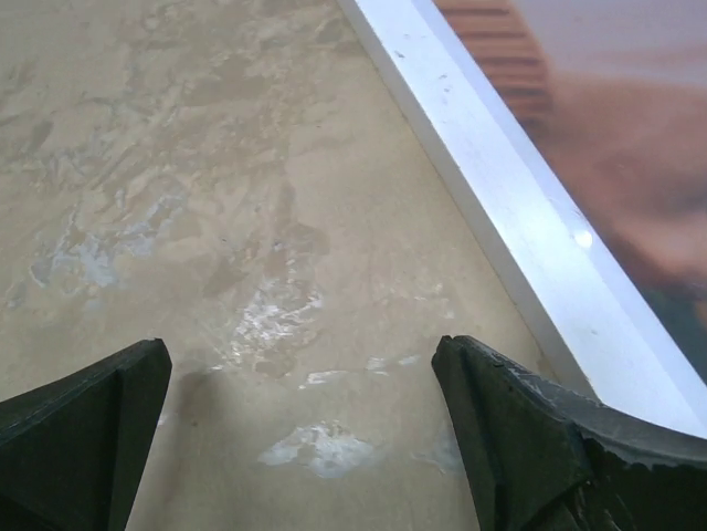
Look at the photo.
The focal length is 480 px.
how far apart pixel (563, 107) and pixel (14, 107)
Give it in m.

0.242

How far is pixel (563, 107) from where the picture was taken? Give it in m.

0.182

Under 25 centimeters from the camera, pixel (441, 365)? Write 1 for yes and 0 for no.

1

